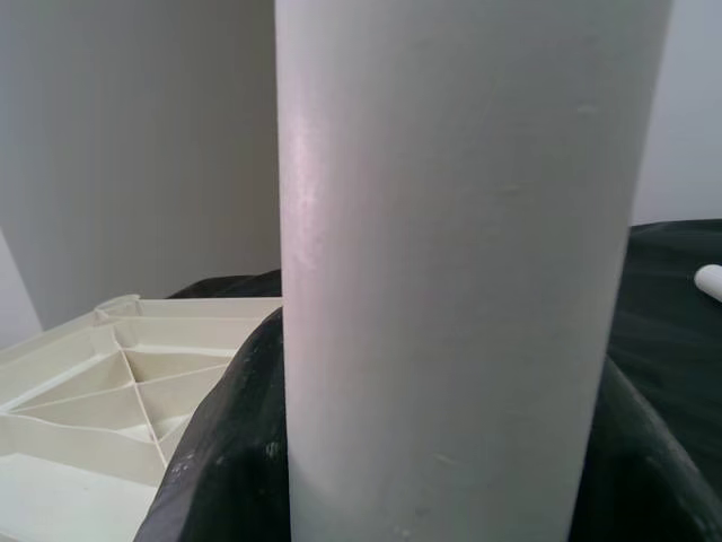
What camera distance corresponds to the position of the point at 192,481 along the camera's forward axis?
5.4 centimetres

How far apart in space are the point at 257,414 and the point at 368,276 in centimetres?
2.4

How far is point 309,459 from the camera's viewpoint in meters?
0.058

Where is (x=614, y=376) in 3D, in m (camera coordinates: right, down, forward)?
(0.039, 0.016, 0.067)

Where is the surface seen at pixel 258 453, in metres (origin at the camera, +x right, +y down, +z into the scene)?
(-0.013, 0.024, 0.057)

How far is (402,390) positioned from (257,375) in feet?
0.076

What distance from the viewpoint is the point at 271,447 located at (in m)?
0.058

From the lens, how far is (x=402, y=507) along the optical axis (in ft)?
0.180

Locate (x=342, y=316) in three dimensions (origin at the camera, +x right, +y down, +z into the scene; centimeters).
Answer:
(-0.2, 0.6, 5.4)

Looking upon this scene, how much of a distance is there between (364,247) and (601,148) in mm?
31

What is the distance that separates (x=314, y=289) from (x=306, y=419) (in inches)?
0.66

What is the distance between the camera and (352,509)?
0.183 feet

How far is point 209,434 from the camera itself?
5.8cm

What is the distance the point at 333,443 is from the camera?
2.19 inches

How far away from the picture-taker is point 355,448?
0.054 meters

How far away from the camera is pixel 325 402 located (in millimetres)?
55

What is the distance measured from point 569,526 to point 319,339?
0.042m
